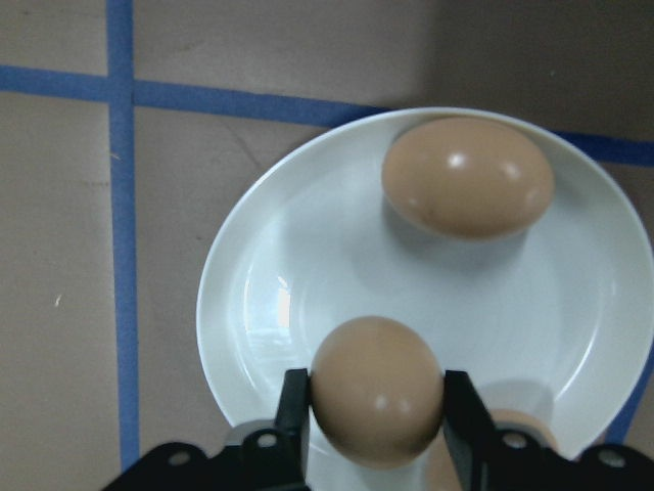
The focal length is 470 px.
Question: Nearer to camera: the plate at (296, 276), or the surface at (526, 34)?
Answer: surface at (526, 34)

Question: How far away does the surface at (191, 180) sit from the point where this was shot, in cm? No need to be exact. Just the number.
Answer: 19

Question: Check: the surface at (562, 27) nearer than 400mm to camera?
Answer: yes

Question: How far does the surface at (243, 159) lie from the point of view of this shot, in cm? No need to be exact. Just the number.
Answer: 19

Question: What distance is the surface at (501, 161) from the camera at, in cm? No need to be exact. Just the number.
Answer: 15

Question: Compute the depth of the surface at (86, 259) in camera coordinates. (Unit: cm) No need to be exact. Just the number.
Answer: 21

